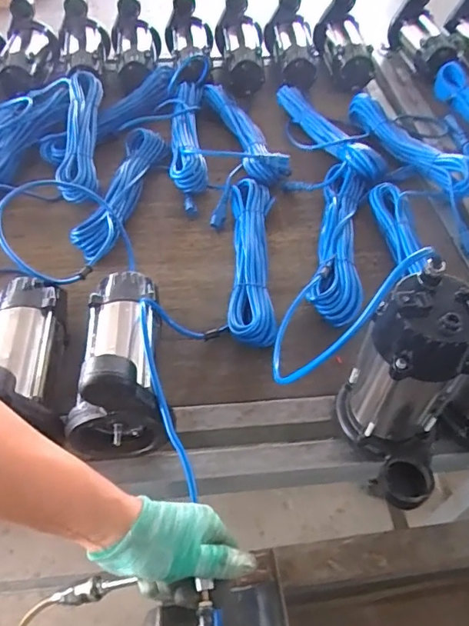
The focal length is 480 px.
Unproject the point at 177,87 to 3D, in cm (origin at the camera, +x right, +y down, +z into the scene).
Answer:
(-11.8, -46.6, 99.9)

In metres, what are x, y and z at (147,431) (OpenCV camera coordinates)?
(-0.106, 0.145, 0.589)

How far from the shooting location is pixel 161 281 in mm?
769

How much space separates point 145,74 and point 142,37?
20.9 cm

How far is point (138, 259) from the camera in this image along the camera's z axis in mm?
812

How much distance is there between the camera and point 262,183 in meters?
0.880

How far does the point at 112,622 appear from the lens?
1.139 m

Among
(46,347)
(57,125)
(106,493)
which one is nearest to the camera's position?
(106,493)

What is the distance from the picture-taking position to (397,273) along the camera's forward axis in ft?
1.365

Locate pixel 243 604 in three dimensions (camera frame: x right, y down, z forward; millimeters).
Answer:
(9, 289, 479)

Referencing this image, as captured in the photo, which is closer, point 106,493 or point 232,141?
point 106,493

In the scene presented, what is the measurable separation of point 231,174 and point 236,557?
640 mm

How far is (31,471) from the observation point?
1.229 ft

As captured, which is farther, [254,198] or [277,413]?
[254,198]

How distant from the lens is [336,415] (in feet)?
2.001

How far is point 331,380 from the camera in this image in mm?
654

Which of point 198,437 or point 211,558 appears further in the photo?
point 198,437

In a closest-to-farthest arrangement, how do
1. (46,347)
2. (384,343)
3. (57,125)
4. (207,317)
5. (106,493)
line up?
(106,493) → (384,343) → (46,347) → (207,317) → (57,125)

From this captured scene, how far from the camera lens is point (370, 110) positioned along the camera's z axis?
1.005 metres

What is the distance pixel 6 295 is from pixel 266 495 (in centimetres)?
90.4

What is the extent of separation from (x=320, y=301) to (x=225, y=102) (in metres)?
0.573

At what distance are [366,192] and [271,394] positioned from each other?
0.423 m

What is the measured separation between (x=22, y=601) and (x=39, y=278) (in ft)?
3.057
